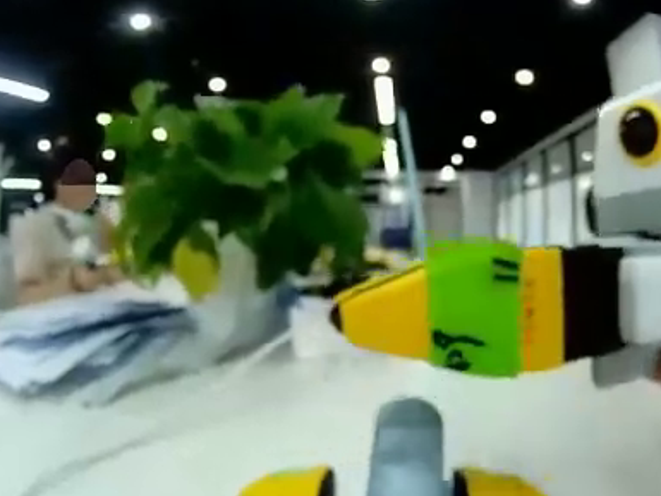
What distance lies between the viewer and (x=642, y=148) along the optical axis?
0.10 meters

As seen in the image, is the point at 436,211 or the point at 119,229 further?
the point at 436,211

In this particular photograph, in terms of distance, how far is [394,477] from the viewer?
7.7cm

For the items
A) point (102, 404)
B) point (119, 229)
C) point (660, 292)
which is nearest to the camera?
point (660, 292)

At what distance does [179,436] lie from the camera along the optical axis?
7.24 inches

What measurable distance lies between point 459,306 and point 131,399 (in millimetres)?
264

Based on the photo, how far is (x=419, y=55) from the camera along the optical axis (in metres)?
3.44

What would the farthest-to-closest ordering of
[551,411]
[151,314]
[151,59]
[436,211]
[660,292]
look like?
1. [436,211]
2. [151,59]
3. [151,314]
4. [551,411]
5. [660,292]

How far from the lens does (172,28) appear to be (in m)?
2.73

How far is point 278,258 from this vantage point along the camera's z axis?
1.076 feet

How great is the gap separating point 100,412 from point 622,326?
11.39 inches

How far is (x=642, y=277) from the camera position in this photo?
5.7cm

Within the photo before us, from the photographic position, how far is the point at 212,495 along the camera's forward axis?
13.2cm

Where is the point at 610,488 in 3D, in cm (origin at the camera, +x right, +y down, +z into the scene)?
(12.1, 10.5, 10.1)

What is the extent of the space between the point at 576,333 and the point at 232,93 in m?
4.83

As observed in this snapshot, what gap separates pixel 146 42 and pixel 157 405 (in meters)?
3.80

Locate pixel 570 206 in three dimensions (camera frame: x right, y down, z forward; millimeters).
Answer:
(3122, -656, 4118)

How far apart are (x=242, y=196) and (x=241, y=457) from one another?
19.7 centimetres

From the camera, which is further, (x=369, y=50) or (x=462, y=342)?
(x=369, y=50)

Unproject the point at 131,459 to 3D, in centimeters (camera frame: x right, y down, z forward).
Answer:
(-11.5, 10.5, 15.4)

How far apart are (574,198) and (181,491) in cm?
515.7

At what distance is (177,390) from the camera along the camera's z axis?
0.830 feet

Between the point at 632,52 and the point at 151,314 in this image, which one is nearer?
the point at 151,314
